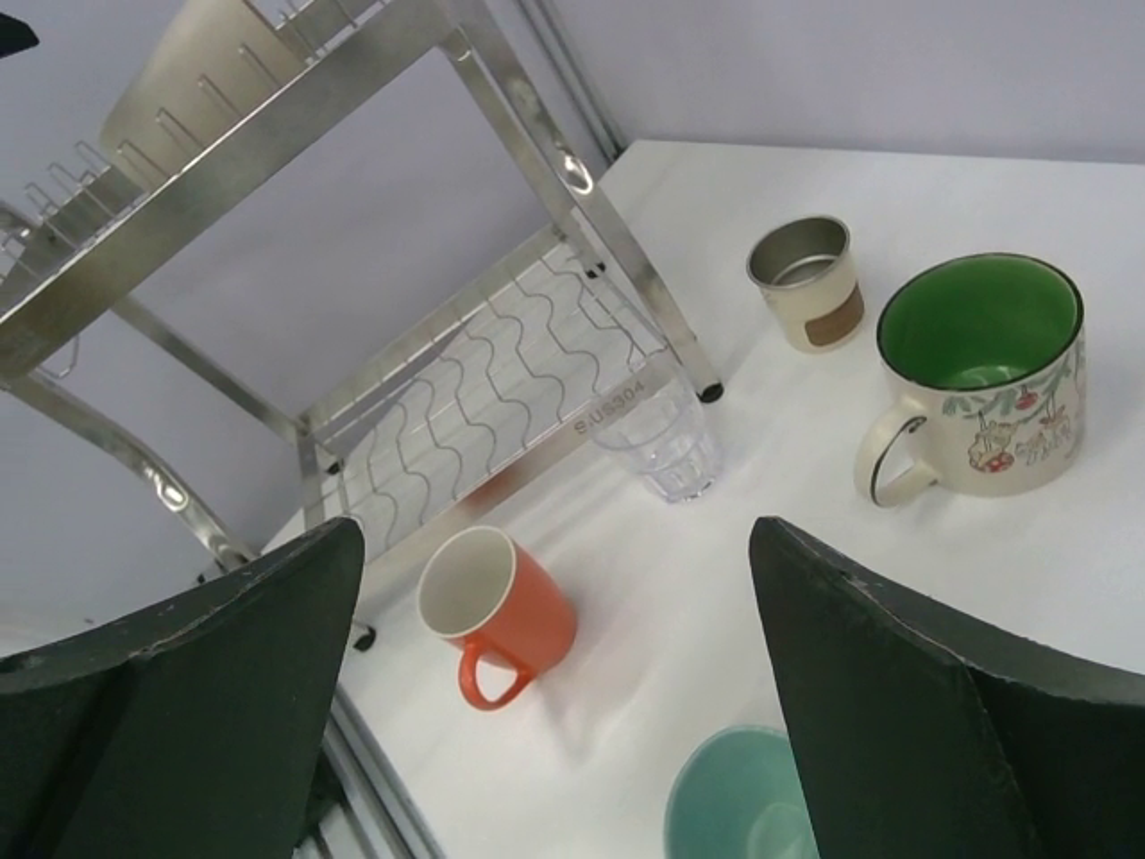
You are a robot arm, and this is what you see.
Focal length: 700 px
If the camera's axes are x right, y down, z forward, what are the coordinates of the mug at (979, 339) relative to the camera, in millimetres? 260, -62, 443
where is the beige cup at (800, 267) relative to the camera? answer as x, y, z in millimetres, using x right, y down, z forward. 182, -134, 556
